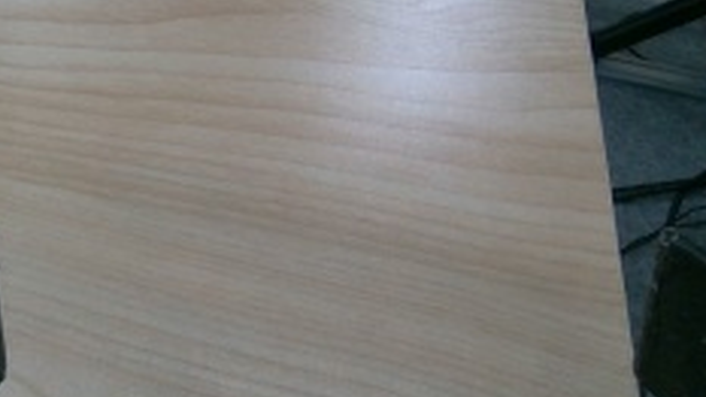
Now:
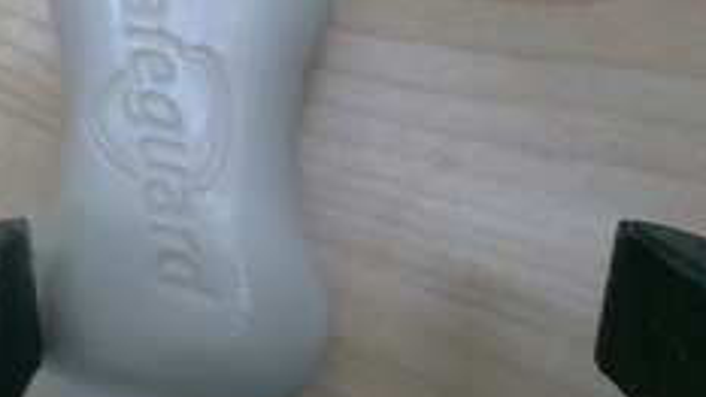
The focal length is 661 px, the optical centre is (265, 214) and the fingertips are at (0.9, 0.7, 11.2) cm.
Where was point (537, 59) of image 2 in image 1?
[115, 49]
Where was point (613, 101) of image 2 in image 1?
[168, 67]
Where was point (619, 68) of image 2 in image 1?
[173, 52]
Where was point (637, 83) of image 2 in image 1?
[186, 58]
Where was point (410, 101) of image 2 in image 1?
[16, 74]
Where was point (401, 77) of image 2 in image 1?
[11, 62]
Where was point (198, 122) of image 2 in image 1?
out of view
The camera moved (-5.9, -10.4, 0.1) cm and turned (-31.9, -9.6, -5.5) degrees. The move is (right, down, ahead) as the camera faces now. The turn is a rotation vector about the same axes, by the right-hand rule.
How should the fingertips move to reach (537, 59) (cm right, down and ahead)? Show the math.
Match in image 1: (115, 49)
Lens distortion: small
Without the rotation = (115, 49) rotated by (31.9, 9.6, 5.5) degrees = (240, -471)
Parallax in y = -471 - 59 = -530 px
Pixels from centre = -471 - 214 = -685 px
Depth = (focal length · move down - pixels from centre · move ahead) / parallax = (661 · (-10.4) - (-685) · 0.1) / (-530) = (-6874.4 - (-68.5)) / (-530) = -6805.9 / (-530) = 12.8 cm
Right of the camera = (x - centre x) · depth / focal length = (537 - 265) · 12.8 / 661 = 5.3 cm
Down from the camera = (y - centre y) · depth / focal length = (59 - 214) · 12.8 / 661 = -3.0 cm
From the fingertips = (right, down, depth) - fingertips = (5.3, -3.0, 12.8) - (0.9, 0.7, 11.2) = (4.4, -3.7, 1.6) cm
Between the fingers? no
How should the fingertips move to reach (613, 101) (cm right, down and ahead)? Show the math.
Match in image 1: (168, 67)
Lens distortion: small
Without the rotation = (168, 67) rotated by (31.9, 9.6, 5.5) degrees = (310, -437)
Parallax in y = -437 - 101 = -538 px
Pixels from centre = -437 - 214 = -651 px
Depth = (focal length · move down - pixels from centre · move ahead) / parallax = (661 · (-10.4) - (-651) · 0.1) / (-538) = (-6874.4 - (-65.1)) / (-538) = -6809.3 / (-538) = 12.7 cm
Right of the camera = (x - centre x) · depth / focal length = (613 - 265) · 12.7 / 661 = 6.7 cm
Down from the camera = (y - centre y) · depth / focal length = (101 - 214) · 12.7 / 661 = -2.2 cm
From the fingertips = (right, down, depth) - fingertips = (6.7, -2.2, 12.7) - (0.9, 0.7, 11.2) = (5.8, -2.9, 1.5) cm
Between the fingers? no
